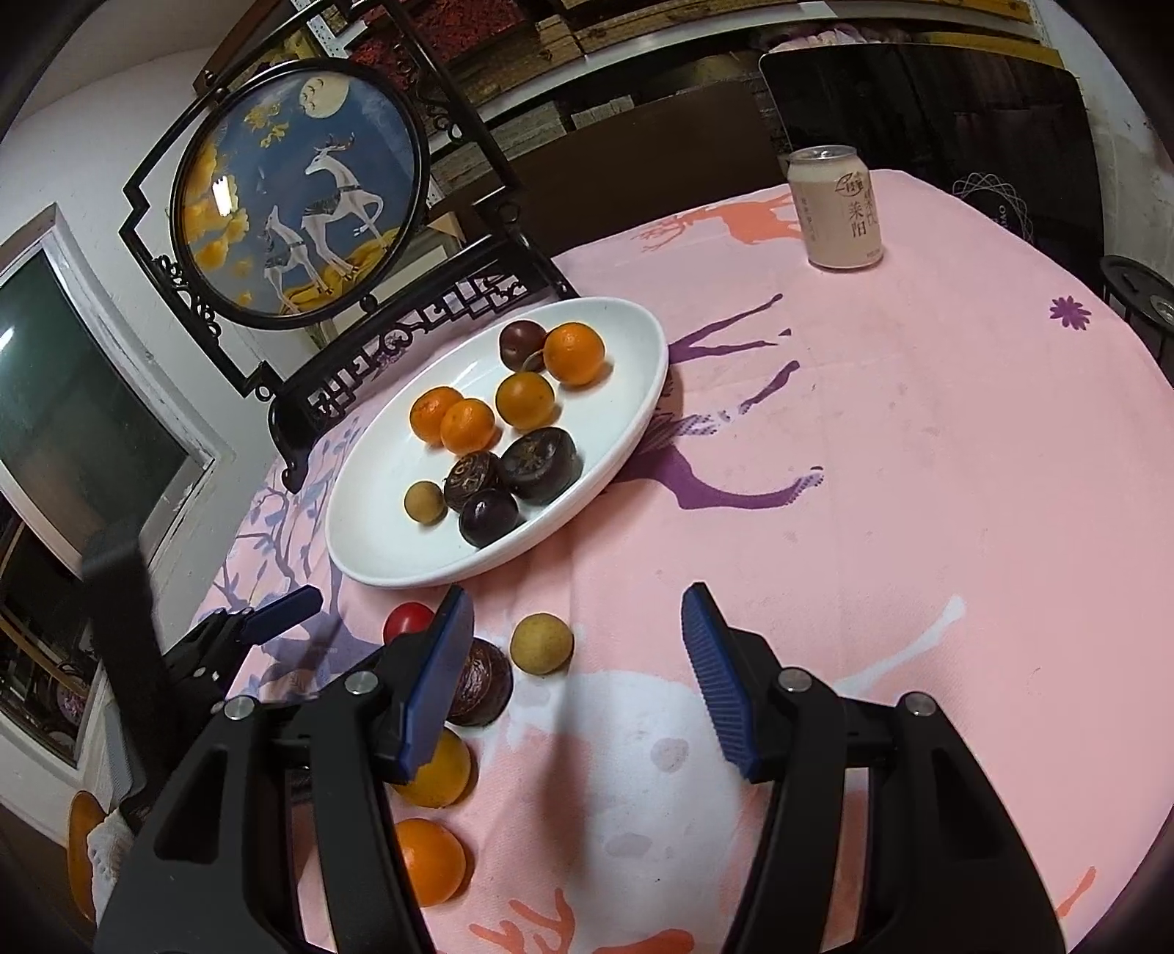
Would you mind estimating how wide the small yellow fruit at column 542, row 642 is? Measure in millimeters. Digits only. -> 25
Can you tell how far the white plate is from the camera? Measure in millimeters. Digits only. -> 198
In the actual world, the pink-clothed bench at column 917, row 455 is how far from the dark wrinkled fruit at column 484, row 682? Measure in millimeters. Digits only. -> 208
